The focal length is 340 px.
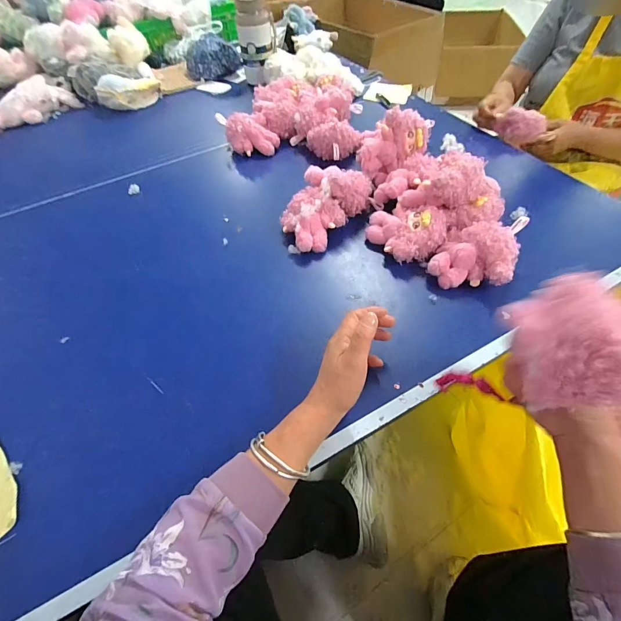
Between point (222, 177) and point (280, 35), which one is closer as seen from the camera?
point (222, 177)

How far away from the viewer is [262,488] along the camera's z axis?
329 millimetres

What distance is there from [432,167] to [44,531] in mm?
743

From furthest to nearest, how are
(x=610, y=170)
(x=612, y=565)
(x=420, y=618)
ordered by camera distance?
1. (x=610, y=170)
2. (x=420, y=618)
3. (x=612, y=565)

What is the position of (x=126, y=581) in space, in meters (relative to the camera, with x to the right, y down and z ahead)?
(-0.150, 0.220, 0.274)

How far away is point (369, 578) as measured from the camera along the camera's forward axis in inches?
29.13

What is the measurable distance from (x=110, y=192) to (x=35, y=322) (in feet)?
1.115

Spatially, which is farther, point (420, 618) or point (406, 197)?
point (420, 618)

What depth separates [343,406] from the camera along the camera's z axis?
0.362 metres

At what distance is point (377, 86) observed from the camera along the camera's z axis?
0.933 meters

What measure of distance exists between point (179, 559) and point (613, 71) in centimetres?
116.6

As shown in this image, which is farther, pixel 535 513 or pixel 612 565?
pixel 535 513

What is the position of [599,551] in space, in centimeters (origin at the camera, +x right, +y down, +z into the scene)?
(25.6, 21.3, 29.8)

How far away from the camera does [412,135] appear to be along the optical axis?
1.996 feet

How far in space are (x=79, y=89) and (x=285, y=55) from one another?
63.4 centimetres

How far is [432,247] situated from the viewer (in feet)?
1.742

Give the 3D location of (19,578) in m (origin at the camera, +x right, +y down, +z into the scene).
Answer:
(-0.295, 0.272, 0.342)

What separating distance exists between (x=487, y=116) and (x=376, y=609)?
1095 mm

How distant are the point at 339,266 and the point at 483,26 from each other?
2409 millimetres

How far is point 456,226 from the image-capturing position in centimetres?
55.1

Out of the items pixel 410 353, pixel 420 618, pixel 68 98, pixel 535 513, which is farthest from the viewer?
pixel 68 98

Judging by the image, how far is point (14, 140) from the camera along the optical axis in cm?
95.0

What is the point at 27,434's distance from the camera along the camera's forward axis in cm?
42.9
